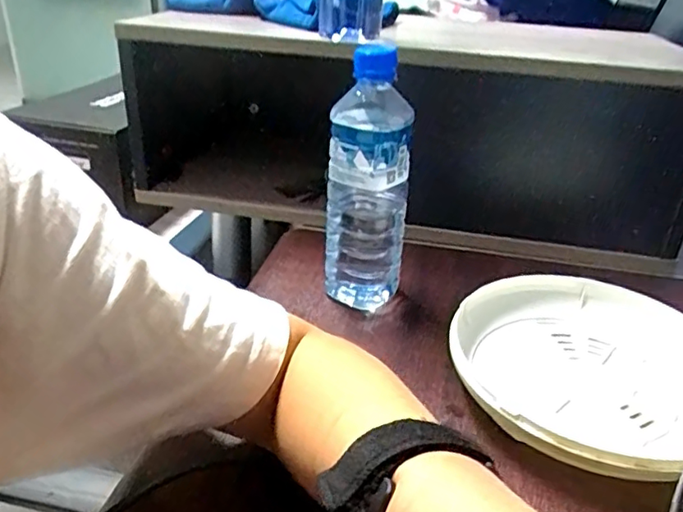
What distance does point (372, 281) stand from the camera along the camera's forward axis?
530 millimetres

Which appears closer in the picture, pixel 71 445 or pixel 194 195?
pixel 71 445

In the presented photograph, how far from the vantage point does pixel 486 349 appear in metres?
0.462

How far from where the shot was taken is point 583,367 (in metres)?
0.452

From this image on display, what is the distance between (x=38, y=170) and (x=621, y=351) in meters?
0.432

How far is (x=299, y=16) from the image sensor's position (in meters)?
0.640

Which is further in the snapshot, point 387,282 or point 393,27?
point 393,27

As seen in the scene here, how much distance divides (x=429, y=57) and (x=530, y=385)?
1.067ft

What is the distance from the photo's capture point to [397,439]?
0.737ft

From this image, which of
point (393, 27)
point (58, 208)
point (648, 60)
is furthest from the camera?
point (393, 27)

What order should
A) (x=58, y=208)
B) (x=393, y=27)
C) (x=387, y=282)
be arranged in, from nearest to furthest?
(x=58, y=208) → (x=387, y=282) → (x=393, y=27)

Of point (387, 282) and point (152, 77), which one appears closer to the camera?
point (387, 282)

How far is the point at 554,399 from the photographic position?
0.421m

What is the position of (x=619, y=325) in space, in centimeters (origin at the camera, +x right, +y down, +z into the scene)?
(23.3, 5.8, 48.9)

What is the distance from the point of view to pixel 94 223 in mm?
266

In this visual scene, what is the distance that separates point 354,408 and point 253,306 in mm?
85

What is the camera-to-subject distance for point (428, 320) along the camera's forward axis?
0.504 m

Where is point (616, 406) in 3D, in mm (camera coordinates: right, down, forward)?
(194, 106, 411)

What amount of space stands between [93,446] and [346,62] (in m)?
0.407

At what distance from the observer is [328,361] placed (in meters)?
0.314

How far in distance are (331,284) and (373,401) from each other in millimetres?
259

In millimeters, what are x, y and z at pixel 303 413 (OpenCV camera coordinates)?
(-18, 77, 282)

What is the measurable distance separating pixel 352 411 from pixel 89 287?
0.131 m
